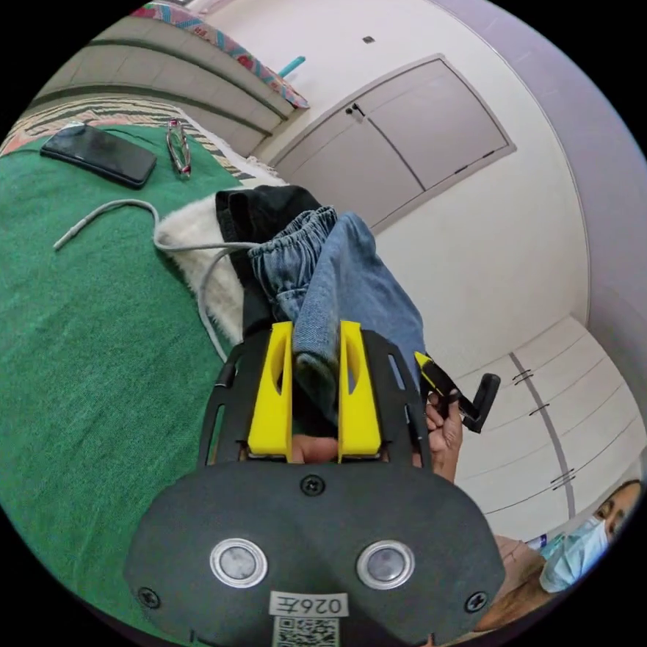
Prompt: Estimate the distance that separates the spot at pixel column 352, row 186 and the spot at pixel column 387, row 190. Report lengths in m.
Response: 0.38

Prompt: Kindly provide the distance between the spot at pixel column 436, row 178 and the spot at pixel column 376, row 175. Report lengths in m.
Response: 0.65

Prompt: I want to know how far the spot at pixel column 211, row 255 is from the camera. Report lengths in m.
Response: 0.22

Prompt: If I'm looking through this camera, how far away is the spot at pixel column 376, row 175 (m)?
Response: 1.84

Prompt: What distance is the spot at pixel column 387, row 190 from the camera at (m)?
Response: 1.90

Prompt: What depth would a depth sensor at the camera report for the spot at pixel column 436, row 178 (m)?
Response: 1.69

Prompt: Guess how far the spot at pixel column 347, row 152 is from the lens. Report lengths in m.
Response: 1.75

